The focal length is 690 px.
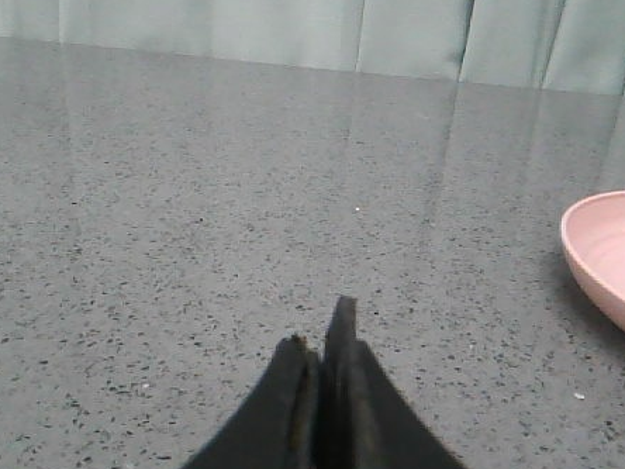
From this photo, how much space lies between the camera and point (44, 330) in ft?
0.880

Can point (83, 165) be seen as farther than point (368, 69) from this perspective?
No

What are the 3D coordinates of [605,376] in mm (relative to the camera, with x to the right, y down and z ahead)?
(115, 56, 270)

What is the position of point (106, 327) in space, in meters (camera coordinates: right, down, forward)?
(-0.080, 0.036, 0.273)

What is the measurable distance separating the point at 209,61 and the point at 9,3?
0.211 metres

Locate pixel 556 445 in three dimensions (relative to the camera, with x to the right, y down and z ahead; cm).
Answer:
(8.2, 7.1, 23.2)

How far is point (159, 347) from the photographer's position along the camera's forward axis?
26.4 cm

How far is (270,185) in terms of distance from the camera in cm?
42.7

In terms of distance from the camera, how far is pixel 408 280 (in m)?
0.329

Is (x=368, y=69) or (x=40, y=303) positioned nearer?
(x=40, y=303)

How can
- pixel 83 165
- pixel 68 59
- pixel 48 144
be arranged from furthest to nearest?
1. pixel 68 59
2. pixel 48 144
3. pixel 83 165

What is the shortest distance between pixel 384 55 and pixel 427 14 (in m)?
0.061

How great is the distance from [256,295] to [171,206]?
10.6 cm

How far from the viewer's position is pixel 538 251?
37.2 centimetres

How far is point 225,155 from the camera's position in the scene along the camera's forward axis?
47.1cm

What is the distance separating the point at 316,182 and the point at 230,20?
36.8 centimetres

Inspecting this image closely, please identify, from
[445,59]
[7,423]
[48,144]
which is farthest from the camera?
[445,59]

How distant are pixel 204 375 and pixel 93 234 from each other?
0.128m

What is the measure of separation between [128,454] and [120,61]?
1.825 ft

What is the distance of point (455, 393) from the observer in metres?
0.253

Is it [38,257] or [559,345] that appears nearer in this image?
[559,345]

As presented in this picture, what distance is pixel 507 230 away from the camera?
39.5cm

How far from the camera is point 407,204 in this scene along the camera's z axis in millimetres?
418
